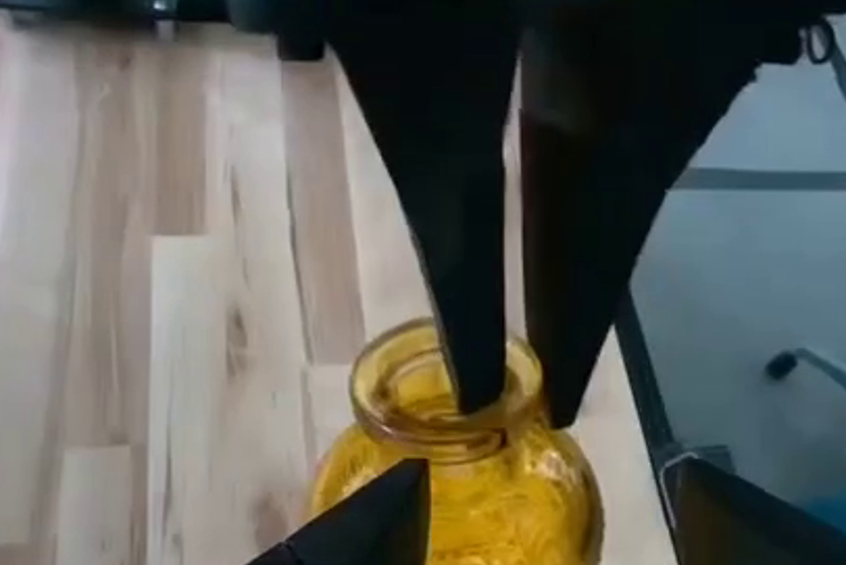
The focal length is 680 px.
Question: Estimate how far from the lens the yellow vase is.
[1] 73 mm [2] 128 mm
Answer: [2] 128 mm

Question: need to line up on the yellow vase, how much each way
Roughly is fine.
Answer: Left 7 mm, down 15 mm

